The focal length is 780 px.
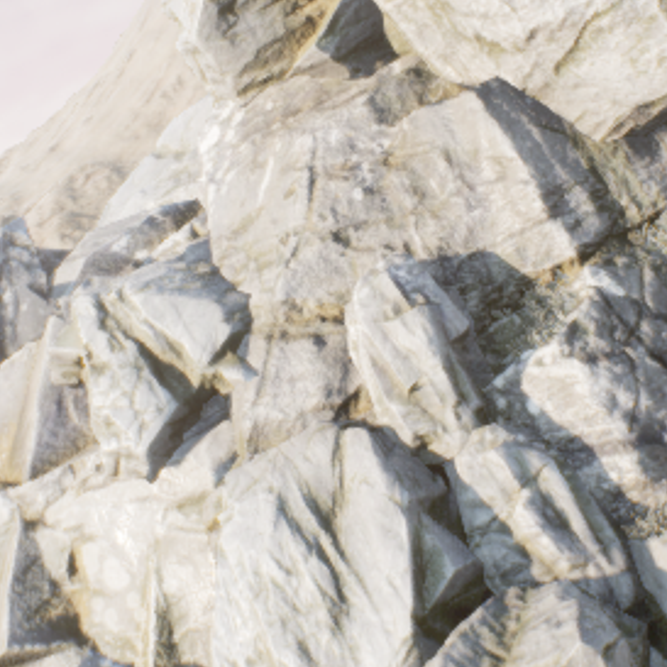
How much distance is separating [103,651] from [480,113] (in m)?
14.9

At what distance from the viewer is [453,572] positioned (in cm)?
1443

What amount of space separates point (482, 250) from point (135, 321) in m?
8.93

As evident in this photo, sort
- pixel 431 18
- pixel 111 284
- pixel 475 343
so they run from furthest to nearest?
pixel 111 284, pixel 431 18, pixel 475 343

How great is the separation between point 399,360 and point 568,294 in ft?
12.7

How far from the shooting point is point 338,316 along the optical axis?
18815 mm

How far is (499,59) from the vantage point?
18919 millimetres

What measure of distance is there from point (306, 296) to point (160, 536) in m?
6.36

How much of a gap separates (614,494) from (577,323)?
332cm

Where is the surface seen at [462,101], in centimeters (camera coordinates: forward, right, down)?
(1907, 326, -594)

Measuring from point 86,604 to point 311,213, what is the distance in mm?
10448

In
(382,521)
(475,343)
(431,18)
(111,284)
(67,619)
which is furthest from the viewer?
(111,284)

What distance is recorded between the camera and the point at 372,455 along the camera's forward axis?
1630 centimetres

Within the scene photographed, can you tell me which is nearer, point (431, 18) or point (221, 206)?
point (431, 18)

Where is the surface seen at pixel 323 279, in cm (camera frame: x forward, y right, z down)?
(1915, -25, -144)

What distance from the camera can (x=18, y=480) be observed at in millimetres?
20804

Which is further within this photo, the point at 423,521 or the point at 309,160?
the point at 309,160

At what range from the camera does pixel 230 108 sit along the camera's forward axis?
80.7 ft

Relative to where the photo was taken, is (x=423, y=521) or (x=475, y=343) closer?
(x=423, y=521)

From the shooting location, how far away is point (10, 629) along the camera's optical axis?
18.7 m

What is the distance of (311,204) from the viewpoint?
20134 millimetres

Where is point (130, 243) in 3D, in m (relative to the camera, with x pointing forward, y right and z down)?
(23.89, -6.27, -2.93)

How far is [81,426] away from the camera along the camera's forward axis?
2096 centimetres
